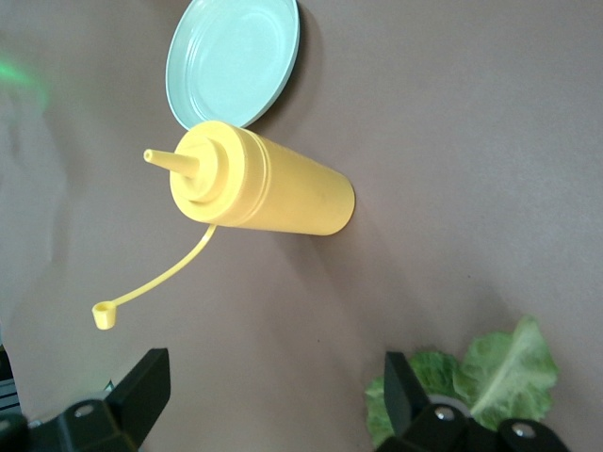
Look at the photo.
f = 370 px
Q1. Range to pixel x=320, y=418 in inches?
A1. ~13.5 inches

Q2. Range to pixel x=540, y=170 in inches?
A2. ~10.5 inches

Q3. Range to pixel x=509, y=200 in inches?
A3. ~10.9 inches

